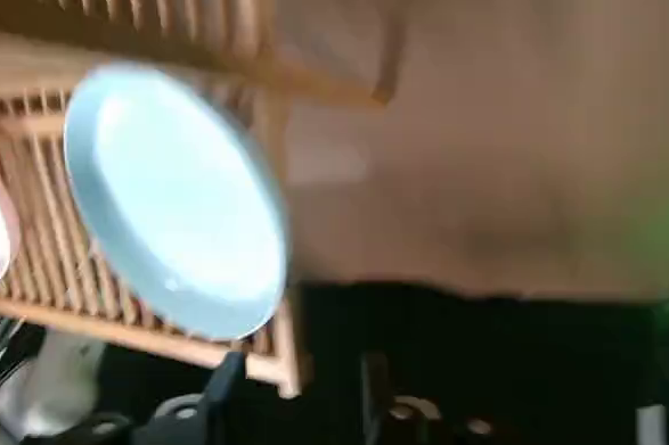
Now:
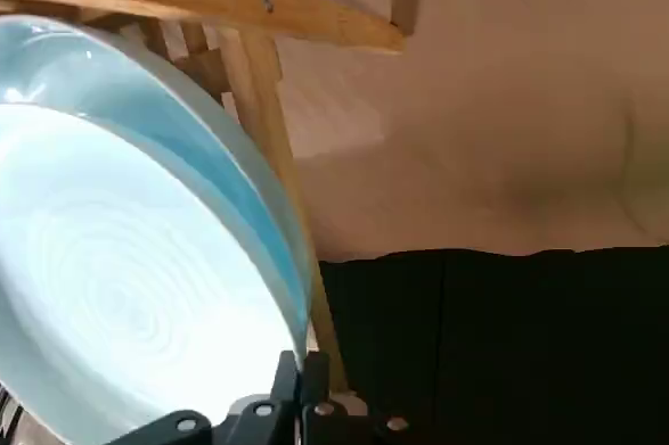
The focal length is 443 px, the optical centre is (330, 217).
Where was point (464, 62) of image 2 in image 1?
[430, 125]
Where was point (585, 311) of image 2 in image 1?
[520, 349]
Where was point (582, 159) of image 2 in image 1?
[521, 215]
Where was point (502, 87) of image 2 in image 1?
[458, 148]
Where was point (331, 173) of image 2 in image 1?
[316, 199]
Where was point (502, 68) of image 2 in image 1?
[458, 134]
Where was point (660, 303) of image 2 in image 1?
[582, 349]
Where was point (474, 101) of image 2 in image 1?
[437, 157]
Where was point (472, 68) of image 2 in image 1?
[436, 131]
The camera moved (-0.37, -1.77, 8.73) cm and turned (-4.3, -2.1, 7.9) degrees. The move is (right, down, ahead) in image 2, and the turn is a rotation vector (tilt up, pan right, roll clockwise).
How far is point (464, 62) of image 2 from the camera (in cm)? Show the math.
Same point in image 1: (430, 125)
Lens distortion: small
Without the rotation = (430, 125) rotated by (4.3, 2.1, -7.9) degrees = (433, 74)
Disparity in x = 433 - 464 = -31 px
Pixels from centre = 433 - 330 = 103 px
Depth = (focal length * move right - pixels from centre * move ahead) / disparity = (443 * (-0.37) - 103 * 8.73) / (-31) = (-163.91 - 899.19) / (-31) = -1063.1 / (-31) = 34.3 cm
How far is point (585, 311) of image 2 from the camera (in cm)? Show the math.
Same point in image 1: (520, 349)
Lens distortion: small
Without the rotation = (520, 349) rotated by (4.3, 2.1, -7.9) degrees = (550, 287)
Disparity in x = 550 - 585 = -35 px
Pixels from centre = 550 - 330 = 220 px
Depth = (focal length * move right - pixels from centre * move ahead) / disparity = (443 * (-0.37) - 220 * 8.73) / (-35) = (-163.91 - 1920.6) / (-35) = -2084.51 / (-35) = 59.6 cm
